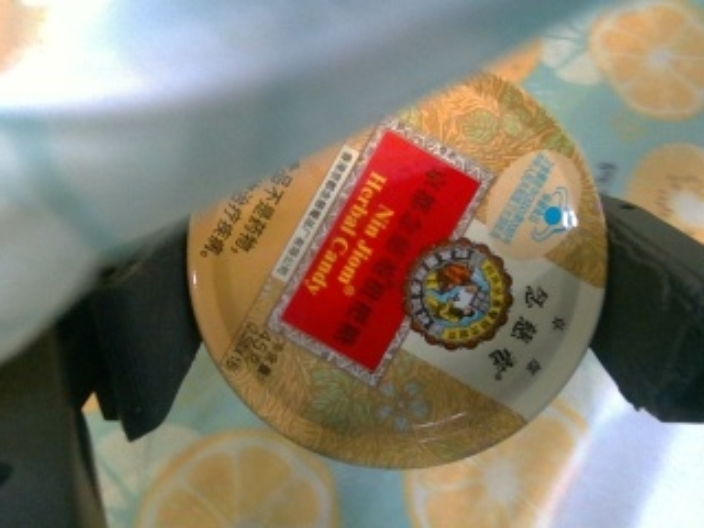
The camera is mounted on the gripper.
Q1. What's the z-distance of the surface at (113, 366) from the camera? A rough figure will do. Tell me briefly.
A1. Looks like 68 millimeters.

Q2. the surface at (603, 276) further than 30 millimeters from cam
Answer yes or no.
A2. yes

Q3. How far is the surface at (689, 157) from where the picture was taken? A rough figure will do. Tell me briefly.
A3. Roughly 158 millimeters from the viewpoint.

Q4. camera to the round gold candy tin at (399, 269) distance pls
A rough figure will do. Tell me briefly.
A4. Estimated at 73 millimeters.

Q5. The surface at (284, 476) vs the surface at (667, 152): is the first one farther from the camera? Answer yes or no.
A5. no

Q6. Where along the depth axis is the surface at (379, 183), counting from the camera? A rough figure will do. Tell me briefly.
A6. Its depth is about 72 millimeters.

